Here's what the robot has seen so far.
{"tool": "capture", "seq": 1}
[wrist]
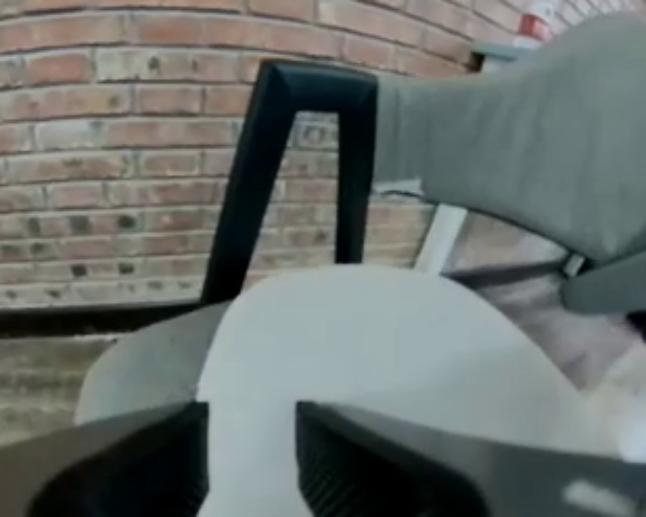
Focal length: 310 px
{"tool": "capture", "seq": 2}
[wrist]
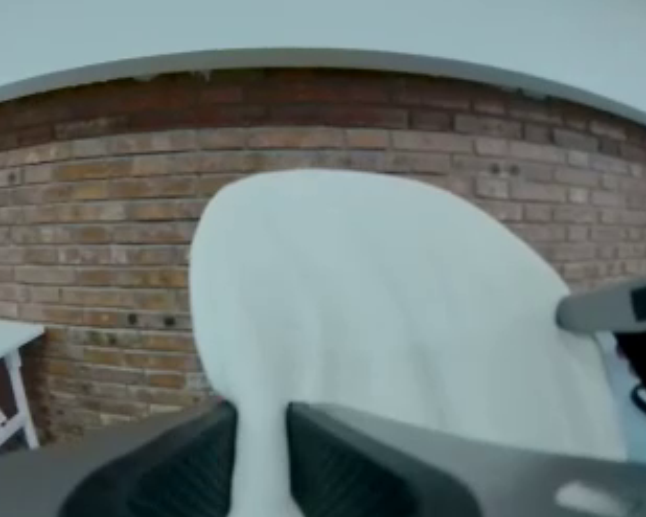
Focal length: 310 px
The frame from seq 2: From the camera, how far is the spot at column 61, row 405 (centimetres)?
The camera is 73.8 centimetres from the spot at column 61, row 405.

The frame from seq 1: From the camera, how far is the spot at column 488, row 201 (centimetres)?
Maybe 32.8 centimetres.

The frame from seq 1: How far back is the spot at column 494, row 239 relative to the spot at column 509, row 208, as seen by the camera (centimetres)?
Depth difference is 72.5 centimetres.

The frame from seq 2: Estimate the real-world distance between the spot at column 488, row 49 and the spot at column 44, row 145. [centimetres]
About 117.9 centimetres, straight-line.

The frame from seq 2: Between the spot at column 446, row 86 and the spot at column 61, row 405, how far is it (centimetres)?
I'd say 149.1 centimetres.

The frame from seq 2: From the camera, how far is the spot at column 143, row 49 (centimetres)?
The camera is 52.9 centimetres from the spot at column 143, row 49.

